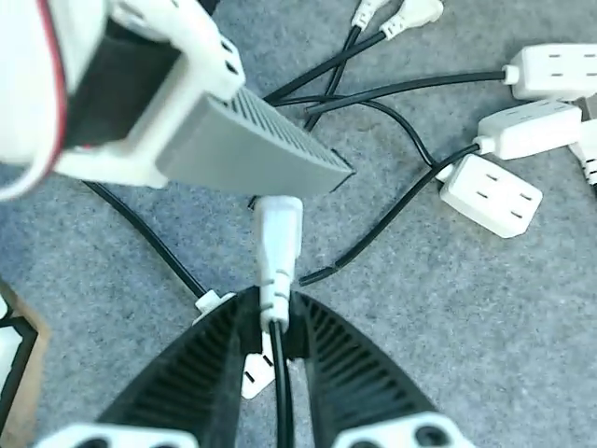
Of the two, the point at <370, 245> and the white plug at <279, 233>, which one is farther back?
the point at <370, 245>
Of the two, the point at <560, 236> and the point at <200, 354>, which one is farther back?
the point at <560, 236>
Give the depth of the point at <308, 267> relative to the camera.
approximately 0.254 metres
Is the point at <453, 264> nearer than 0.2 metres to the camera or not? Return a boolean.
false
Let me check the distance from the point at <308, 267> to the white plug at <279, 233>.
approximately 0.129 metres
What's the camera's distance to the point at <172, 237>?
approximately 0.250 metres
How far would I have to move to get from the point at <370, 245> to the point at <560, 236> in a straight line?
approximately 0.124 metres
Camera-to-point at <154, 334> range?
approximately 0.240 metres
